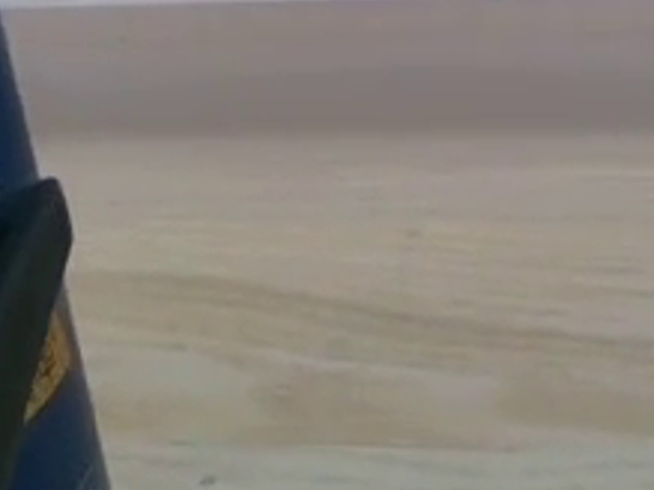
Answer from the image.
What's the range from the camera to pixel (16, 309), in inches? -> Close to 4.2 inches.
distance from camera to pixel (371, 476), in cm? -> It's 21.4 centimeters away.
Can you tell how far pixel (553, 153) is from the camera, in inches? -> Roughly 12.7 inches.
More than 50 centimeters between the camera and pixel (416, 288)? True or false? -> false
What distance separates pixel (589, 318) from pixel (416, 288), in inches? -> That's roughly 1.9 inches.
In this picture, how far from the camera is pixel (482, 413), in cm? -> Around 22.6 centimeters.
